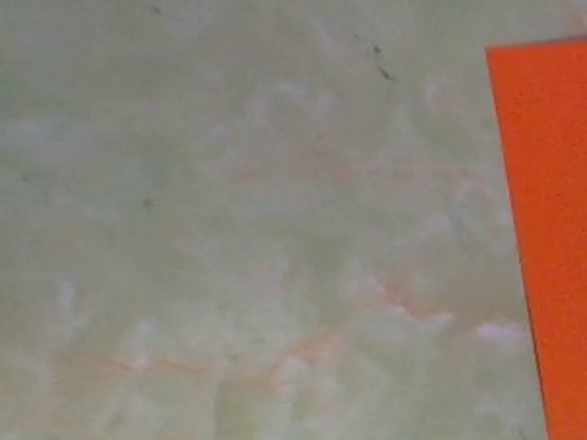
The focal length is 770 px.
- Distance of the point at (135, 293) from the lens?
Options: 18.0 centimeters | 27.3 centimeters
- 18.0 centimeters
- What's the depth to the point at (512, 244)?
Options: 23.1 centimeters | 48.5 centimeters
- 23.1 centimeters
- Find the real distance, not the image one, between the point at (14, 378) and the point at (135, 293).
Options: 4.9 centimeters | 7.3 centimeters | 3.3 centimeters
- 3.3 centimeters
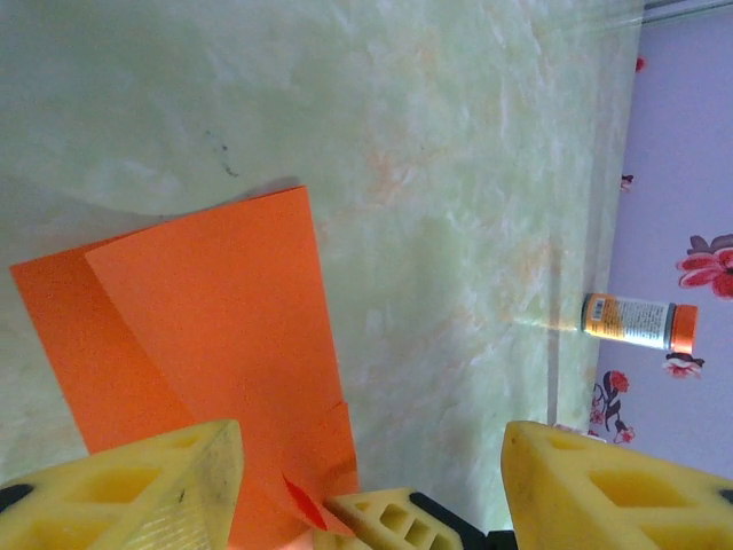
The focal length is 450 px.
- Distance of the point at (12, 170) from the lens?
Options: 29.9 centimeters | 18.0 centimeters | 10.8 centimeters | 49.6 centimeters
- 10.8 centimeters
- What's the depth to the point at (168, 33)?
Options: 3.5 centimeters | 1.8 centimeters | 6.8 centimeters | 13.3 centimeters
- 13.3 centimeters
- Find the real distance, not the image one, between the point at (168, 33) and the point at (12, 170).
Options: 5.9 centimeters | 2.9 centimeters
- 5.9 centimeters
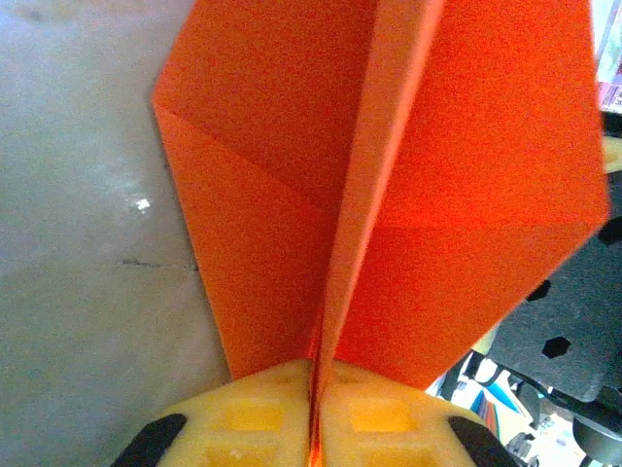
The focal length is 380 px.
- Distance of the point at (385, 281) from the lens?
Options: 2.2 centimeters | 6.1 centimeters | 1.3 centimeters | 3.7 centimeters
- 6.1 centimeters
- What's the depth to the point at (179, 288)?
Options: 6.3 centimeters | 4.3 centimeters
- 6.3 centimeters
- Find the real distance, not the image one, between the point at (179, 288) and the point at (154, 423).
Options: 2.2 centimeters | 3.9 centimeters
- 2.2 centimeters
